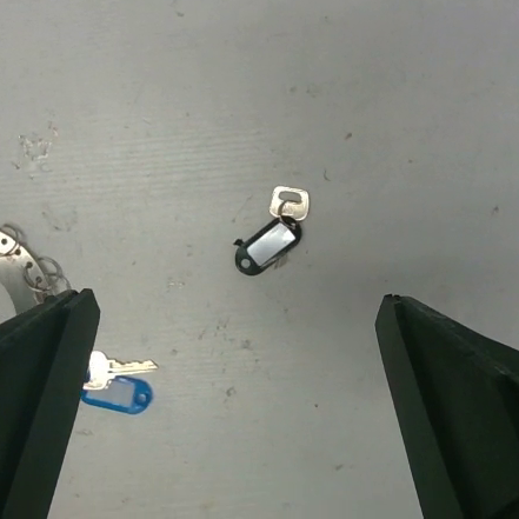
Operator: Robot, how far are your fingertips from the blue-tagged key at [128, 396]?
Robot: 224 millimeters.
Operator: How far away from the fingertips is the silver key at [107, 368]?
Robot: 222 millimeters.
